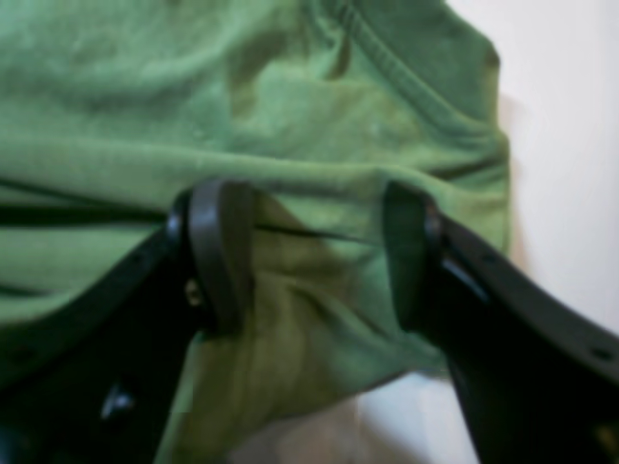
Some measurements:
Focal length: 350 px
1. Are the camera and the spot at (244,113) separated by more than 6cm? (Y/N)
Y.
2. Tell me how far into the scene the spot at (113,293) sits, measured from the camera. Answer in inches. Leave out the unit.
2.7
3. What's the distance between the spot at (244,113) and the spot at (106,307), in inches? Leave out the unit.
2.7
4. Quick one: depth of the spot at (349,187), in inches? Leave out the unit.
4.1
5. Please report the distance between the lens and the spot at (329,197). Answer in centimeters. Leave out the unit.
10.4
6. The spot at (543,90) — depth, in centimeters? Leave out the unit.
11.5
